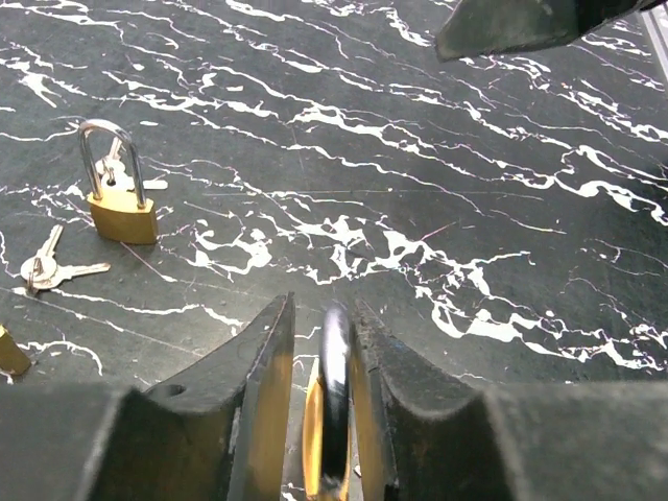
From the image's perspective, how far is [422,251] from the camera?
0.884ft

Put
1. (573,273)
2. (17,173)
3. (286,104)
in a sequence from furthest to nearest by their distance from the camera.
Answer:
(286,104)
(573,273)
(17,173)

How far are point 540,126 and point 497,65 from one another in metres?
0.085

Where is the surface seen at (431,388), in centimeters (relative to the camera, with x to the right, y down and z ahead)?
(1.7, 2.4, 7.7)

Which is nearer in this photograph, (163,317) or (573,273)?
(163,317)

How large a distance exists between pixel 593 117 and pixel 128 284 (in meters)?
0.403

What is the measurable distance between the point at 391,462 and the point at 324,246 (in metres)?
0.195

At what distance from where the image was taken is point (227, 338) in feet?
0.695

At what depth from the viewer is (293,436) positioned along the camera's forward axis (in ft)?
0.633

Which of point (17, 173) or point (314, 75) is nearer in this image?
point (17, 173)

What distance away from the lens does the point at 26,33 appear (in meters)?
0.307

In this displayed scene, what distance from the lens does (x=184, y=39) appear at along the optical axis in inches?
13.44

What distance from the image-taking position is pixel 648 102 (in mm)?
441

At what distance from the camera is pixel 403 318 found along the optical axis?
239 millimetres

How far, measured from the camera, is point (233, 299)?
0.737ft

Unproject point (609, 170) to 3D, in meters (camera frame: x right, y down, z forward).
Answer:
(0.219, -0.064, 0.361)

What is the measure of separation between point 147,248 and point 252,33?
0.222 metres
